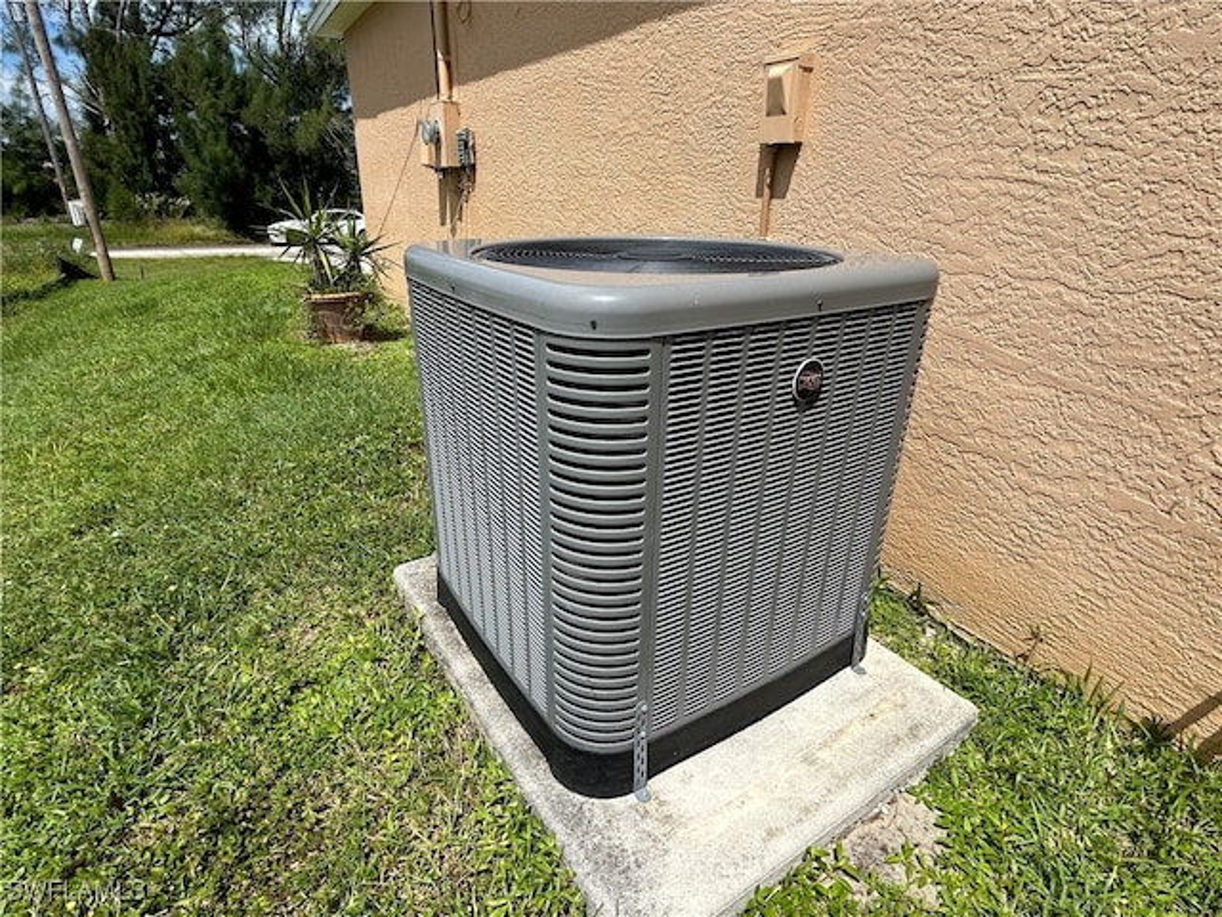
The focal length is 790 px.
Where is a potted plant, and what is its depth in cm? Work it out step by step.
Position in the image: (333, 266)
Endpoints: (306, 190), (352, 339)
Apparent size = √((352 − 306)² + (339 − 190)²) = 156 px
Physical size ≈ 89.7 cm
Distance from the camera = focal length × physical size / apparent size = 790 × 89.7 / 156 = 454.2 cm
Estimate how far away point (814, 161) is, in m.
1.816
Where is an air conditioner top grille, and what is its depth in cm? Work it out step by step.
Position in the image: (655, 255)
Endpoints: (472, 255), (839, 258)
Apparent size = √((839 − 472)² + (258 − 255)²) = 367 px
Physical size ≈ 73.6 cm
Distance from the camera = focal length × physical size / apparent size = 790 × 73.6 / 367 = 158.4 cm
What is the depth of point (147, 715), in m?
1.585
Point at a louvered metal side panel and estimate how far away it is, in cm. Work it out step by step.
Position in the image: (485, 474)
Endpoints: (455, 298), (539, 707)
Apparent size = √((539 − 455)² + (707 − 298)²) = 418 px
Physical size ≈ 71.4 cm
Distance from the camera = focal length × physical size / apparent size = 790 × 71.4 / 418 = 134.9 cm
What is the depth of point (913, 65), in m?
1.583
